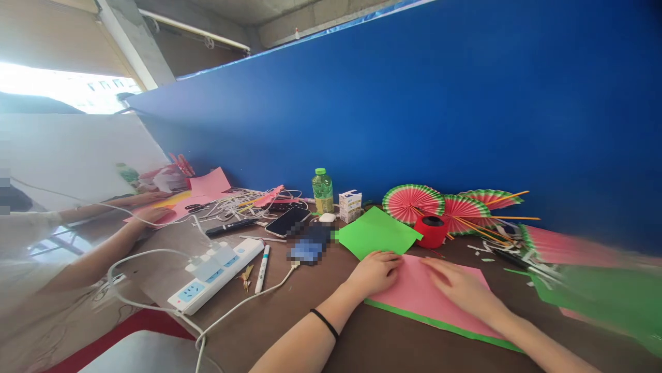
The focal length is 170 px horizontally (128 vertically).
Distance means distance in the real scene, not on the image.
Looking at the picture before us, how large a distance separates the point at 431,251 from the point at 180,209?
2.930 ft

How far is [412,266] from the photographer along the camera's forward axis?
0.367m

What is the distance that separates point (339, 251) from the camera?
419 millimetres

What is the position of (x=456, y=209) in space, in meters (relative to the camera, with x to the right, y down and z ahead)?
(0.315, 0.067, 0.396)

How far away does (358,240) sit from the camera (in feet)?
1.373

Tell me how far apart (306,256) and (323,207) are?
0.669 ft

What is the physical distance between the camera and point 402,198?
0.449m

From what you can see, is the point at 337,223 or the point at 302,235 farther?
the point at 337,223

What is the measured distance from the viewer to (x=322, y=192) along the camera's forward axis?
1.658 ft

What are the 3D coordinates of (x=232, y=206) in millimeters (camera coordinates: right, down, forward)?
(-370, 95, 657)

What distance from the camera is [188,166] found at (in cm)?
77.6

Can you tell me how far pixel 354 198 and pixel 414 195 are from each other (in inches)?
6.16

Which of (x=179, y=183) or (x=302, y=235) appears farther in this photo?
(x=179, y=183)

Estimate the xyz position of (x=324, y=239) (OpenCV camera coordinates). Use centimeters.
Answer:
(-0.2, 19.2, 47.0)

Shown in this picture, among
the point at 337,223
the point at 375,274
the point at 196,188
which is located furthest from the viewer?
the point at 196,188

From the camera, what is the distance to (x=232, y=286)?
34.7 centimetres

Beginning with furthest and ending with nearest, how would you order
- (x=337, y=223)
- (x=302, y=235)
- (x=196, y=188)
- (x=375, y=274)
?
(x=196, y=188), (x=337, y=223), (x=302, y=235), (x=375, y=274)

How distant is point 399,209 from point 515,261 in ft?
0.834

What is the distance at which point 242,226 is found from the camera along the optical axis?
52.5 centimetres

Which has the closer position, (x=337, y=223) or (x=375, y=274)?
(x=375, y=274)

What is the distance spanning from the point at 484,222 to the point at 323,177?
1.438 feet

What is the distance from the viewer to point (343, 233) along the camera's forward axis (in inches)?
17.19

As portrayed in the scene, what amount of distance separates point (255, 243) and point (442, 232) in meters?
0.451
